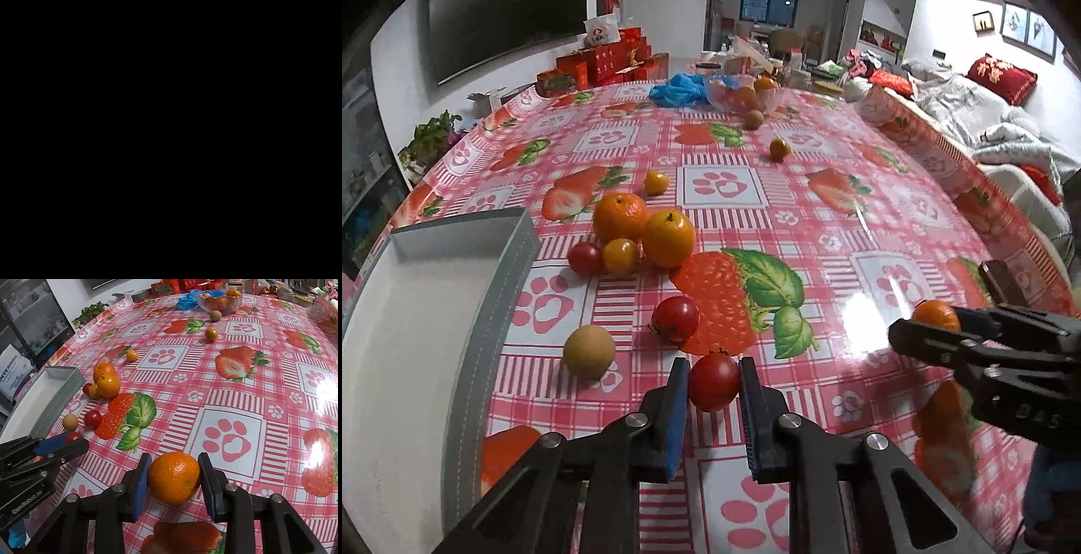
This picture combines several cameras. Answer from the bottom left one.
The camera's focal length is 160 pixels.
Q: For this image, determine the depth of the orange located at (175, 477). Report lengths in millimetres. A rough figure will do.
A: 93 mm.
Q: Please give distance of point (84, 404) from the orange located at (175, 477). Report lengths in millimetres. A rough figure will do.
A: 215 mm.
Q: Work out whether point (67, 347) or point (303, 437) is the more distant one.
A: Point (67, 347).
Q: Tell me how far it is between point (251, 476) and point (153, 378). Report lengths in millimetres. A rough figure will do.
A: 181 mm.
